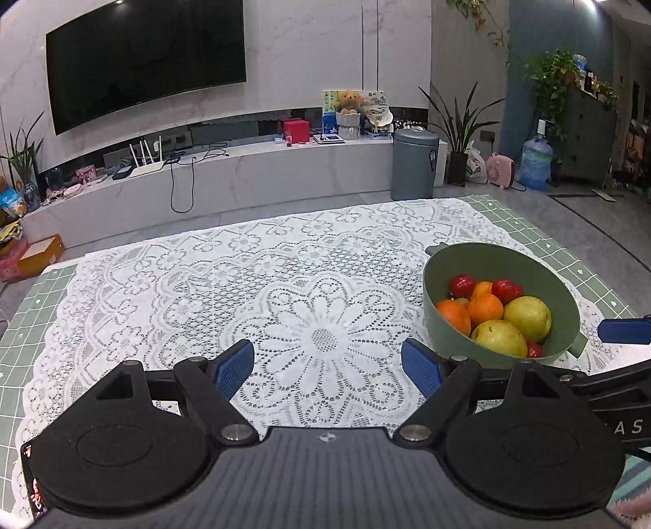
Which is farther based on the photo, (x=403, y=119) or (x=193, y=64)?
(x=403, y=119)

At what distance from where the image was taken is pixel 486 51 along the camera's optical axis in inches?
60.86

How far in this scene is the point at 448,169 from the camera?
186.4cm

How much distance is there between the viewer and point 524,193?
1.849 meters

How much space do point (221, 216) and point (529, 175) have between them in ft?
7.368

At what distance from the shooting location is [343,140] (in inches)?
62.59

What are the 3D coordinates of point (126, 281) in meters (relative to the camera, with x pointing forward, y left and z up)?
(0.441, 0.346, -0.016)

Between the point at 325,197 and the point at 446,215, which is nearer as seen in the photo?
the point at 446,215

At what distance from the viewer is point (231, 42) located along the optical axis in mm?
1179

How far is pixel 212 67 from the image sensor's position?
4.042ft

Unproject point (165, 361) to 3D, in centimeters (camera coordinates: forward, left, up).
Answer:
(31.3, 19.2, -10.7)

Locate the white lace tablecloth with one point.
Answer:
(252,285)

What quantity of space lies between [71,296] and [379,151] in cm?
159.8

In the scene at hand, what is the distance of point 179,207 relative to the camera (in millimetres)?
1471

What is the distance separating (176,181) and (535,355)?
1.614 metres

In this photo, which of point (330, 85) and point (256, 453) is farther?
point (330, 85)

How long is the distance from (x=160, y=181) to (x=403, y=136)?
1282 mm

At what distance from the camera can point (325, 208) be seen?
1579 mm
